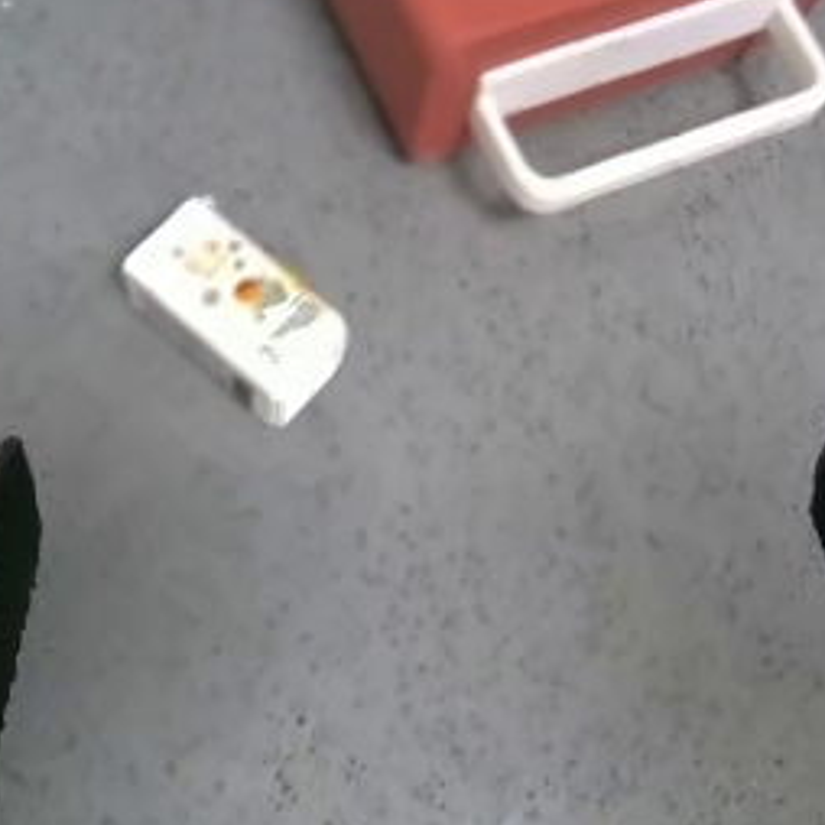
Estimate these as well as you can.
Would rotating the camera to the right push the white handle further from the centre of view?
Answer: No
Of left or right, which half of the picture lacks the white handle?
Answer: Left
